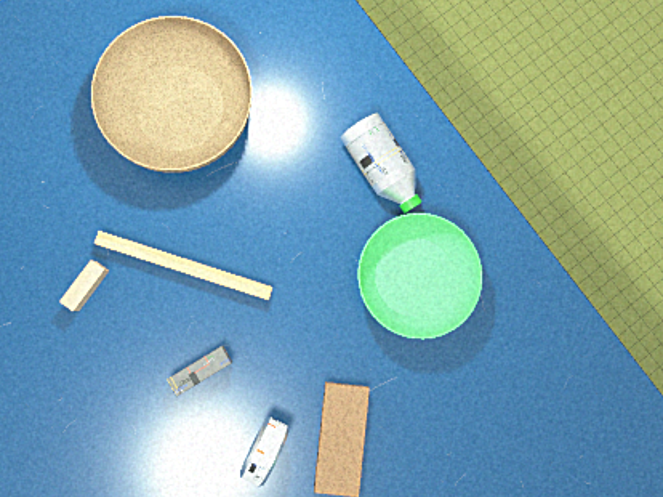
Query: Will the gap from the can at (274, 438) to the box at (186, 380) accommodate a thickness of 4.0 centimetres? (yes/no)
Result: Yes
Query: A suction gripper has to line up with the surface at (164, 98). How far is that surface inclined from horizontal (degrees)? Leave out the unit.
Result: 0
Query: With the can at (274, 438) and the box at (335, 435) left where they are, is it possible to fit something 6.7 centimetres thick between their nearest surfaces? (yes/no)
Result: No
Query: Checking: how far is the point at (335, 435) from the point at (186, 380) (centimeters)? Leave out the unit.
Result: 21.6
